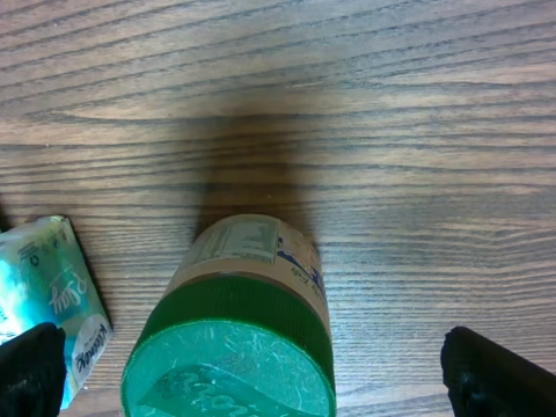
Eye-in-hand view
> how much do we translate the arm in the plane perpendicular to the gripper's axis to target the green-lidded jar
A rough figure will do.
8mm left; 8mm down
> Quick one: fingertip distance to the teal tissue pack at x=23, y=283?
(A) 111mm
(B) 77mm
A
